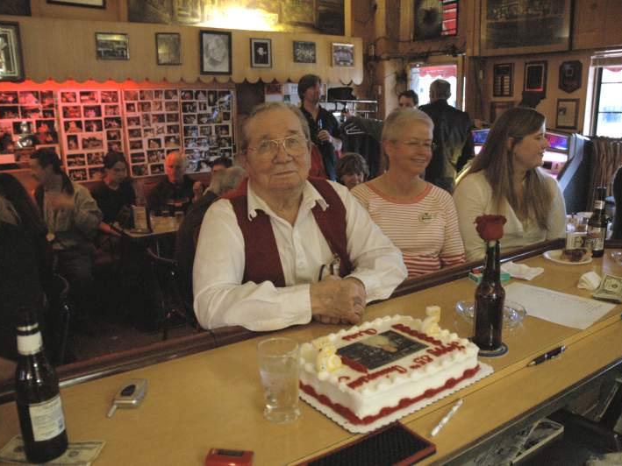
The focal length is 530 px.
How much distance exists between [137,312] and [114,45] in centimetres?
270

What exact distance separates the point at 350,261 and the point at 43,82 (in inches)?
177

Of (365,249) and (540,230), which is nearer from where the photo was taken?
(365,249)

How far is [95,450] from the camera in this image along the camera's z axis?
1.01 meters

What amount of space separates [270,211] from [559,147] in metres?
5.10

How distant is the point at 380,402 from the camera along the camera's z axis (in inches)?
43.5

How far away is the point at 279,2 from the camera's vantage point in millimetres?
7419

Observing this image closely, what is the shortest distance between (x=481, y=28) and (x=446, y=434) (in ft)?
26.6

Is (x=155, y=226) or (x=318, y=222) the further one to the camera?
(x=155, y=226)

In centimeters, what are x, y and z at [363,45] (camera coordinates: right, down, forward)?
(98, -350, 993)

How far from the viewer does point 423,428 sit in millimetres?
1081

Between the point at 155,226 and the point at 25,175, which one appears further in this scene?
the point at 25,175

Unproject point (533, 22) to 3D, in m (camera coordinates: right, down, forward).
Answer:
(3.03, -2.87, 7.27)

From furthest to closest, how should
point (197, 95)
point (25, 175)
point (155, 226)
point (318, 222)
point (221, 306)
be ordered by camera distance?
point (197, 95) > point (25, 175) > point (155, 226) > point (318, 222) > point (221, 306)

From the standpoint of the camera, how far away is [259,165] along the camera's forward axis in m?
1.92

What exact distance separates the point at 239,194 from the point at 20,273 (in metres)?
0.75

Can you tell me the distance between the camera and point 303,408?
116 centimetres

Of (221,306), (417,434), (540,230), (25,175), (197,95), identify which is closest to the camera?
(417,434)

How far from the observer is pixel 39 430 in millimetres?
965

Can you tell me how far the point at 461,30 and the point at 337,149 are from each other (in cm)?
458

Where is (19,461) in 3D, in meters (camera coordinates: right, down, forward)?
(-0.53, 0.42, 0.98)

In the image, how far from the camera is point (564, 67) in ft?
23.5

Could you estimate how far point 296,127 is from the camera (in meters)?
1.95
